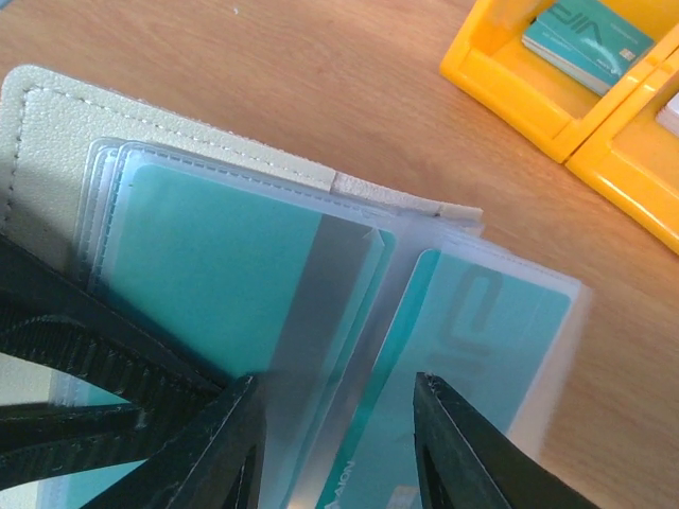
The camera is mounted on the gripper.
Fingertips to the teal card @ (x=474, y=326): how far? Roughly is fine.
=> The teal card @ (x=474, y=326) is 4cm away.
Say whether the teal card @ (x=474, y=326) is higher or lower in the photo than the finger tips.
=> The teal card @ (x=474, y=326) is higher in the photo.
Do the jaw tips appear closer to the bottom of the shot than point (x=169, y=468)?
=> No.
